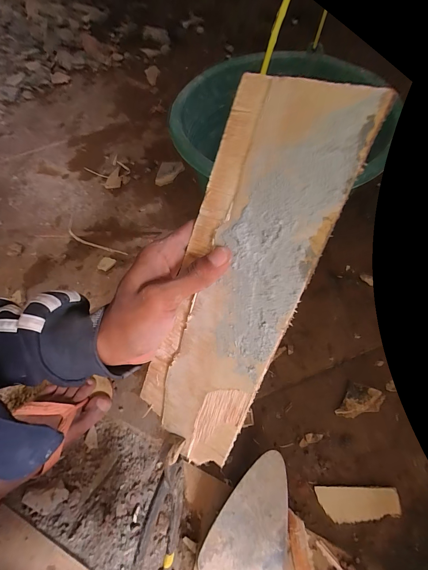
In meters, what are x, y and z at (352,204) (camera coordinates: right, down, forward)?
(0.251, -0.146, 0.502)

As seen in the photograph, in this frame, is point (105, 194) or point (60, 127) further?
point (60, 127)

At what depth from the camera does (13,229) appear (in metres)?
0.610

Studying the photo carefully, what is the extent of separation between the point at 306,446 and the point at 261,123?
1.254 ft

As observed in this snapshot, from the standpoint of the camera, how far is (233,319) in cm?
19.2

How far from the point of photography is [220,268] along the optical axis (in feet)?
0.605

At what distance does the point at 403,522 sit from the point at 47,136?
1.094 metres

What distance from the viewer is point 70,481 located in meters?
0.382

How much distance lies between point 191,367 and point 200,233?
10.2 centimetres

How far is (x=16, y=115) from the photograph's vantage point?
0.853 meters

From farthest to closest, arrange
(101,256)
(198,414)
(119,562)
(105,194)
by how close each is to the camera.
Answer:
(105,194) → (101,256) → (119,562) → (198,414)

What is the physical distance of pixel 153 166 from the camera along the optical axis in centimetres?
65.4

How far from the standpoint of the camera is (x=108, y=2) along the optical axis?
3.769 ft

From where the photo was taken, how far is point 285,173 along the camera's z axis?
0.166 m

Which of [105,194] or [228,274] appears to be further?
[105,194]

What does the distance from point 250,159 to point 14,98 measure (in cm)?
108.7

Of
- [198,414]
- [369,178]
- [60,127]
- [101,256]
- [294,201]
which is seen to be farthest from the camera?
[60,127]

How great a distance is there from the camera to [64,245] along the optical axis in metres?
0.584

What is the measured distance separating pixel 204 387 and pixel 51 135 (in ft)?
2.927

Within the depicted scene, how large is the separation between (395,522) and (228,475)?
198 mm

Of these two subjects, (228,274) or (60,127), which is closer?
(228,274)

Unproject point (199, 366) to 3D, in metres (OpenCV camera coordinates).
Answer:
(-0.011, 0.061, 0.207)

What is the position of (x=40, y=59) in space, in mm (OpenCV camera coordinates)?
(-601, -782, 956)
